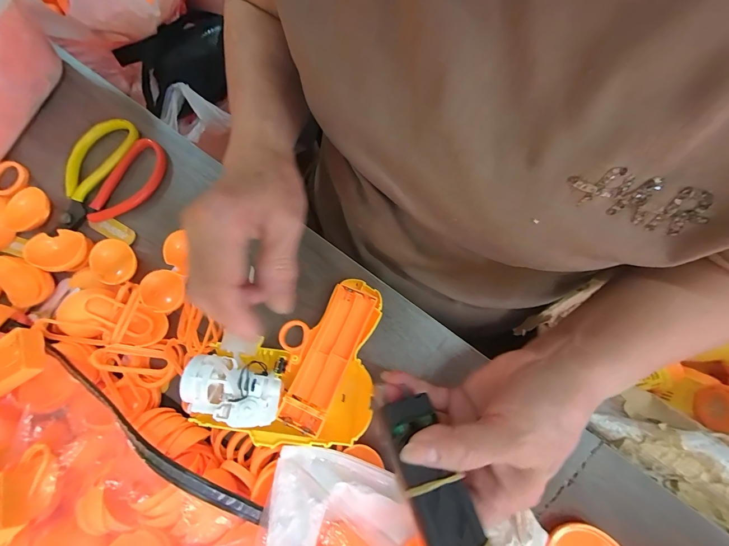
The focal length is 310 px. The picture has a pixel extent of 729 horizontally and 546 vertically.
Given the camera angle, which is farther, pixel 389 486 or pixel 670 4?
pixel 389 486

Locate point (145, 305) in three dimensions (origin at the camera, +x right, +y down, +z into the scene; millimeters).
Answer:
(-188, 28, 269)

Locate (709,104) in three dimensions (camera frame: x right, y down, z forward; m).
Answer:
(0.123, -0.060, 0.112)

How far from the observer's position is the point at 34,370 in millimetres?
217

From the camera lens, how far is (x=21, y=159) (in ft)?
1.037

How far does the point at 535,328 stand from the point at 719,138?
0.208 metres

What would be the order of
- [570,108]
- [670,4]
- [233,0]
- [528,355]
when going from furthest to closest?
[233,0] → [528,355] → [570,108] → [670,4]

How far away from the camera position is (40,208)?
11.54 inches

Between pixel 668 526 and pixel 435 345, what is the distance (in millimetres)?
244

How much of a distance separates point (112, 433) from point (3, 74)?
1.063ft

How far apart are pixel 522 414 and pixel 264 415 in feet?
0.554

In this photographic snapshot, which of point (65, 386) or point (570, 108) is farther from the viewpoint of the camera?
point (65, 386)

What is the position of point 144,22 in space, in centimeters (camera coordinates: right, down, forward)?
(-33.3, -37.9, 47.4)

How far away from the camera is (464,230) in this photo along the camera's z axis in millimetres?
194

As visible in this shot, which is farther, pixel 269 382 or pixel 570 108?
pixel 269 382

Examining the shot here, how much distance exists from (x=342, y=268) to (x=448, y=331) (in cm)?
10.9

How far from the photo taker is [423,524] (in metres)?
0.157

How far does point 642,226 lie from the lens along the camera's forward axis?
5.84 inches

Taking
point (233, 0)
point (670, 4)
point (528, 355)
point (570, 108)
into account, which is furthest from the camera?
point (233, 0)

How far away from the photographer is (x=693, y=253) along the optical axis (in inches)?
5.65

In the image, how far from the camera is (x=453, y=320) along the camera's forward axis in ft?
1.000

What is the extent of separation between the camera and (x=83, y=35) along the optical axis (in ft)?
1.607

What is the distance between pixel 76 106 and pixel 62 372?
0.903 ft
